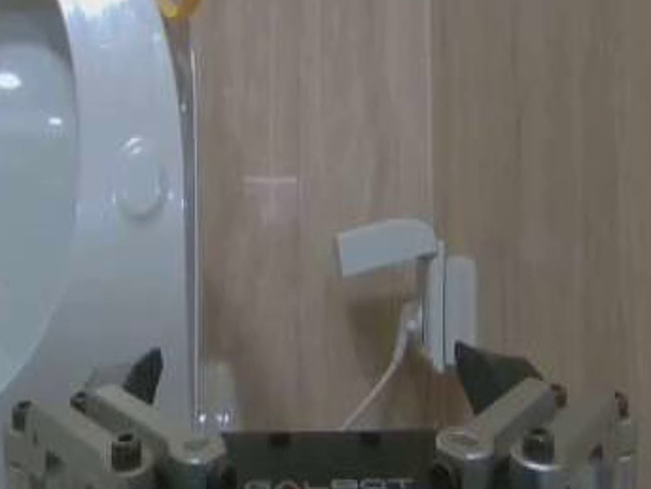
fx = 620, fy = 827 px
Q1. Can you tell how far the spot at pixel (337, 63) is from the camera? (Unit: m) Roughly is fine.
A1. 0.72

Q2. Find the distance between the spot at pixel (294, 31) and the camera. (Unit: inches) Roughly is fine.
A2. 28

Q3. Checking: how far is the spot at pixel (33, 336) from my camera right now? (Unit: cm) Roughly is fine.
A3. 49

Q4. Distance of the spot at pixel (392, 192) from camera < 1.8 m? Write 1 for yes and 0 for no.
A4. 1

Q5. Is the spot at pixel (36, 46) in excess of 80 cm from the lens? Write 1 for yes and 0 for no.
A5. 0

